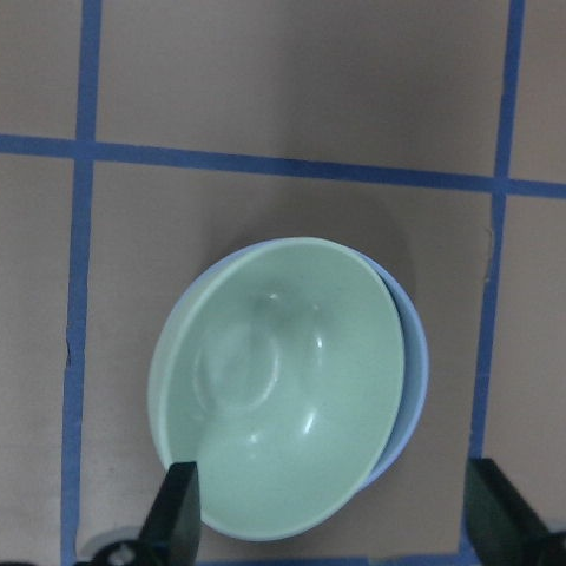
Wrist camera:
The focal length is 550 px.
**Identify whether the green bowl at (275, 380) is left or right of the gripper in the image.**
left

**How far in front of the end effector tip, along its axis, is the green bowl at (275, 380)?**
about 0.152 m

